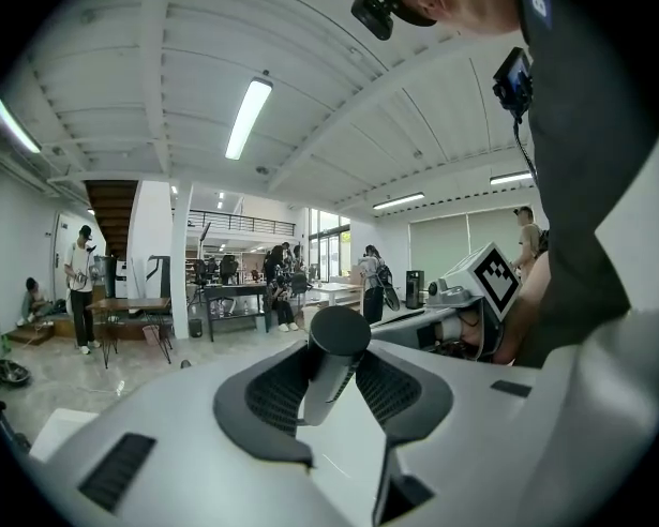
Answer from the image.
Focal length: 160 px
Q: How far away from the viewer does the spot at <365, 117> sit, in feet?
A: 4.9
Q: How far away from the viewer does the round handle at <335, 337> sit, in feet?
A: 0.2
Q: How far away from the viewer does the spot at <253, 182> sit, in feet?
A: 9.4
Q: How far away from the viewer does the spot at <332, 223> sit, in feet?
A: 17.9
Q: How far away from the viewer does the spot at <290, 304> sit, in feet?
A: 11.3
